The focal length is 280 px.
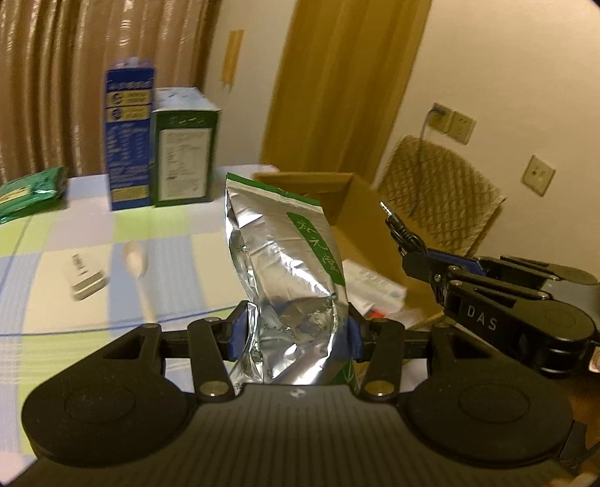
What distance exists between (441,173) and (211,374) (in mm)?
890

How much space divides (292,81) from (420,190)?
0.521 m

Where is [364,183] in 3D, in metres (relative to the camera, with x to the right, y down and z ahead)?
(0.123, -0.114, 0.521)

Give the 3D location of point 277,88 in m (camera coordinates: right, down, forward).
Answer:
(-0.059, -0.410, 0.668)

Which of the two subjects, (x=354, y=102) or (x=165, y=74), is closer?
(x=354, y=102)

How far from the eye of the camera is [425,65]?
781 mm

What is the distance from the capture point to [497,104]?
61.1 centimetres

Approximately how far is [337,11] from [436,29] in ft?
1.340

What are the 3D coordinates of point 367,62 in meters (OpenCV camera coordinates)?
(0.214, -0.565, 0.736)

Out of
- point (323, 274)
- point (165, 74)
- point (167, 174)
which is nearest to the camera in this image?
point (323, 274)

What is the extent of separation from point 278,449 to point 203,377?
0.030 m

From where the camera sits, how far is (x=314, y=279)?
0.463 feet

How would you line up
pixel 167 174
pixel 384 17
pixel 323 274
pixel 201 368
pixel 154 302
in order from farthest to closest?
pixel 384 17 > pixel 167 174 > pixel 154 302 > pixel 323 274 > pixel 201 368

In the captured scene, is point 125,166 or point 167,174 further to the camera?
point 167,174

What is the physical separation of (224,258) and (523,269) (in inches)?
16.61

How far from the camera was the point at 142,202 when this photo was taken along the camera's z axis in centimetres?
50.5

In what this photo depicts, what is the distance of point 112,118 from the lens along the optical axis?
37.3 cm

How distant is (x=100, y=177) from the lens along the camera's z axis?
0.559 m

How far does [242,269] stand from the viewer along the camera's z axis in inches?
5.89

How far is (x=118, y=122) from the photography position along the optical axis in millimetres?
382

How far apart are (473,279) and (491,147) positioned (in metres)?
0.771

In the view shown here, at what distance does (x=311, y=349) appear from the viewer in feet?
0.403

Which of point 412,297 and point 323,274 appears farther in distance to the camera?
point 412,297
